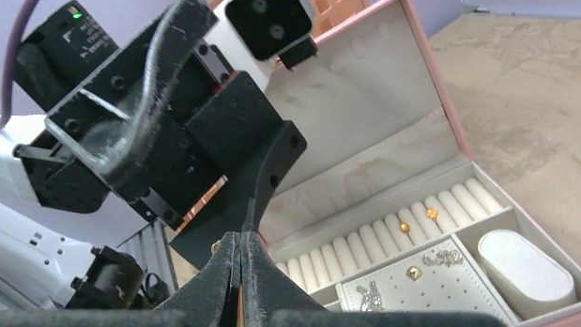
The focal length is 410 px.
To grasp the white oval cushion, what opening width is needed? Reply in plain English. From the image, the width of the white oval cushion is estimated at 40 mm.
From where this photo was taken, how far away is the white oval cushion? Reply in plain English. From where the picture was taken, the white oval cushion is about 270 mm away.
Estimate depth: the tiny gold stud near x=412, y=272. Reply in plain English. From the lens, the tiny gold stud near x=412, y=272 is about 339 mm away.
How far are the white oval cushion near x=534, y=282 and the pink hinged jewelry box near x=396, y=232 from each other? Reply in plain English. The actual distance between the white oval cushion near x=534, y=282 and the pink hinged jewelry box near x=396, y=232 is close to 129 mm.
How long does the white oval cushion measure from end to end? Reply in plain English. The estimate for the length of the white oval cushion is 71 mm.
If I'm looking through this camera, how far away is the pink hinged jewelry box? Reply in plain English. The pink hinged jewelry box has a depth from the camera of 387 mm.
